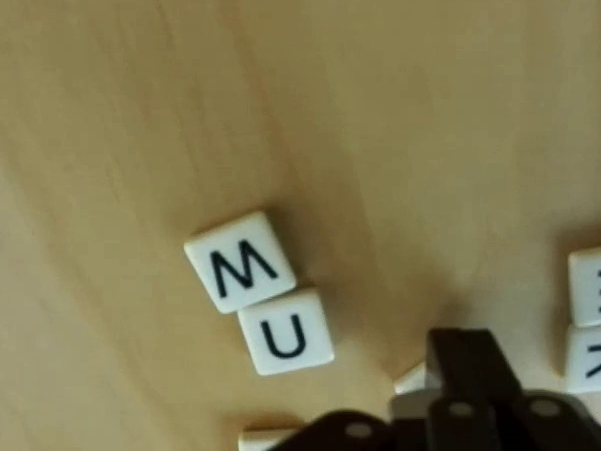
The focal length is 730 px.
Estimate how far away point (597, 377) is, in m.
0.17
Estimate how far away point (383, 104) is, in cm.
14.5
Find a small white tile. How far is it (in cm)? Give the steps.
Pixel: (236, 256)
Endpoints: (222, 225), (258, 302)
Size in the image = √((258 - 222)² + (302 - 225)²) = 85 px
Actual size ≈ 1.9 cm
Depth = focal length × actual size / size in the image = 730 × 1.9 / 85 = 16.3 cm
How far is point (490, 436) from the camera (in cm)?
11.9
